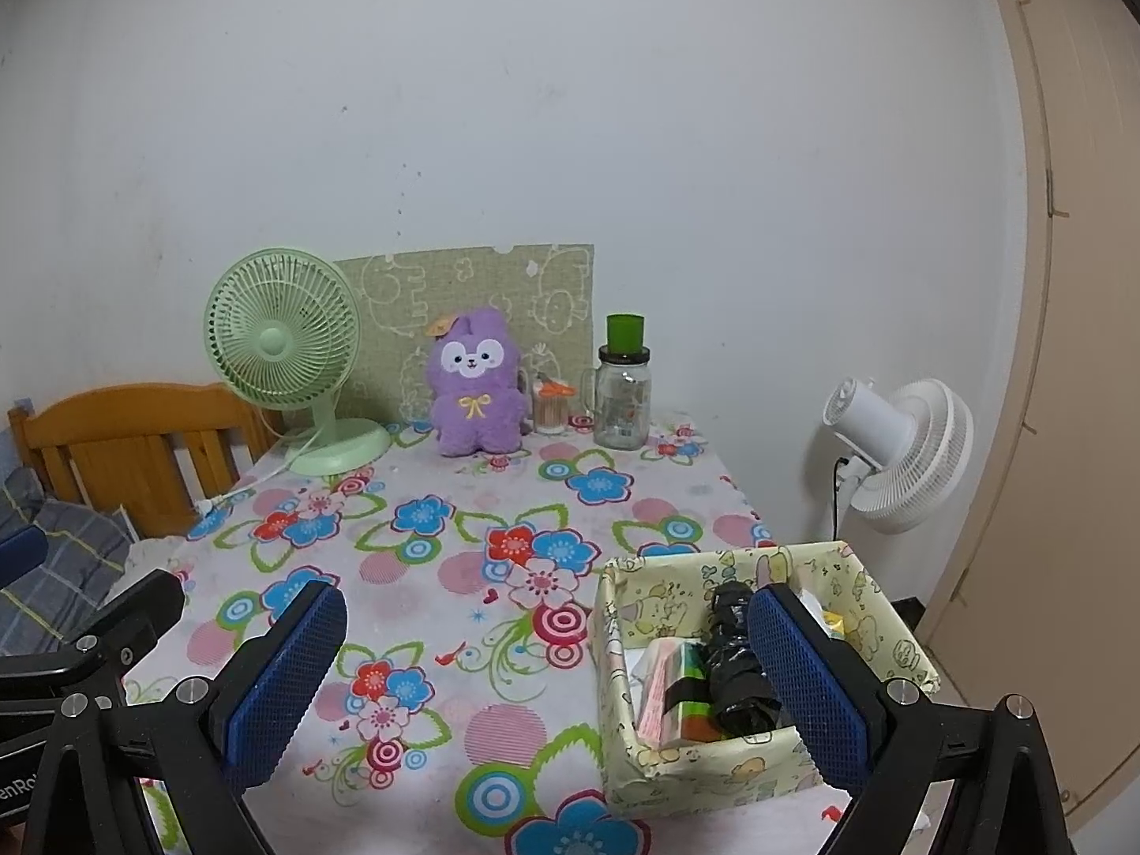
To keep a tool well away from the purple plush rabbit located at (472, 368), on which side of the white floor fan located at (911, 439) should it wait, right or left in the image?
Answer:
Right.
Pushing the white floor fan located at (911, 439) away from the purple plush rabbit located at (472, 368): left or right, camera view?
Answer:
Right.
